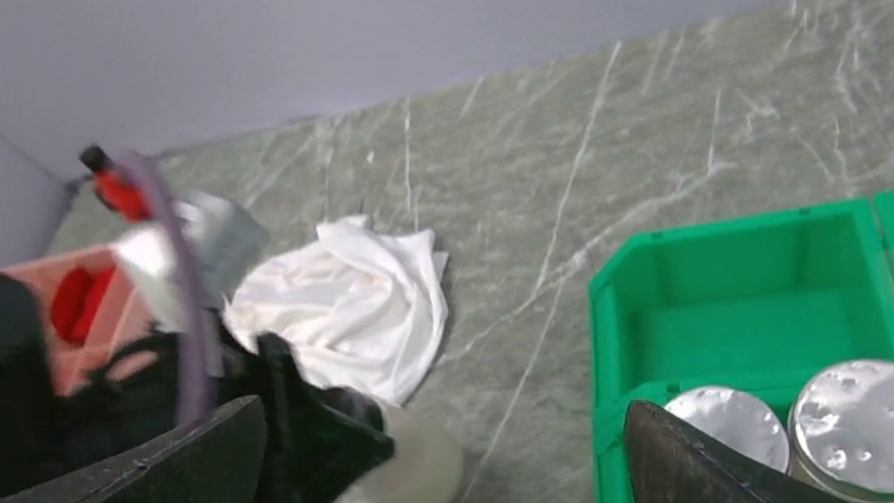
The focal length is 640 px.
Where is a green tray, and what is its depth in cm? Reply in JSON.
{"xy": [757, 300], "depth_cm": 45.1}
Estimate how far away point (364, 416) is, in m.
0.356
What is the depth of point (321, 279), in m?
0.617
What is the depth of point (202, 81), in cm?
76.8
